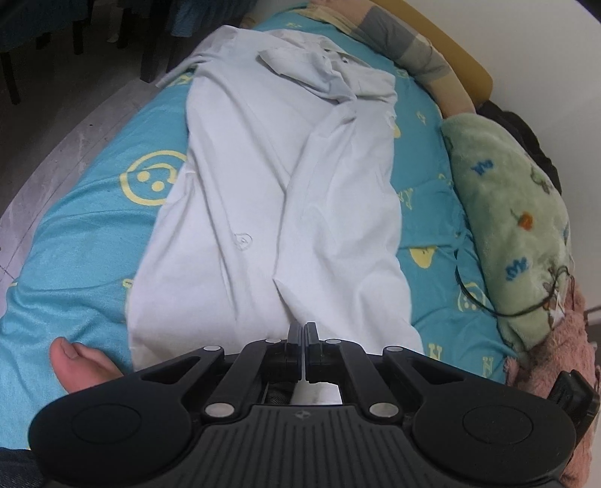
(1) Pixel (230, 431) — depth in meters? Just the number.
Solution: 0.051
(2) Work out how far pixel (224, 384) is from the camera's viewpoint. (Unit: meters) Just the number.
Solution: 0.071
(3) What's the spatial distance between pixel (230, 431) and pixel (348, 130) in meters? Just the number.
Solution: 0.390
(4) Along the optical axis, what's the offset from pixel (198, 113) to pixel (435, 137) in meters? Just the number.
Solution: 0.325
(5) Estimate the distance between the camera and pixel (348, 130). (Unit: meters) Just the number.
Solution: 0.363
(6) Distance between pixel (224, 384) and pixel (488, 120) please
(Unit: meters) Just the number.
Solution: 0.743
(7) I want to know how far pixel (488, 120) is from the camera. (Unit: meters) Just the number.
Solution: 0.507
